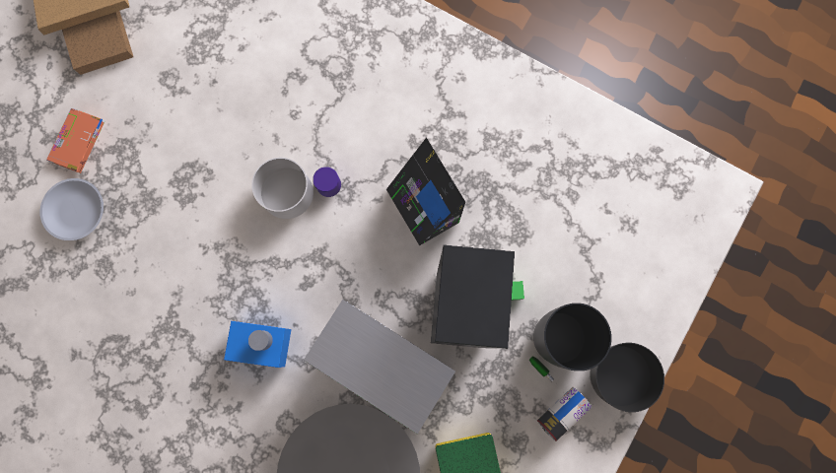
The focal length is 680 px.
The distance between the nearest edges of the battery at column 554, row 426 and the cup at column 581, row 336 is 3 centimetres.
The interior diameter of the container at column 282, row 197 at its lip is 7 centimetres.
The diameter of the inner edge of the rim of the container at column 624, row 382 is 8 centimetres.
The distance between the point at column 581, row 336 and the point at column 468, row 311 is 30 centimetres.
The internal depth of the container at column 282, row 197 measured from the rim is 4 centimetres.
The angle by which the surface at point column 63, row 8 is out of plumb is 78 degrees.
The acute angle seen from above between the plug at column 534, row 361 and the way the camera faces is 43 degrees.
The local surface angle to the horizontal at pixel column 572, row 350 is 1 degree.
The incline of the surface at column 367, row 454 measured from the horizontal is 0 degrees.
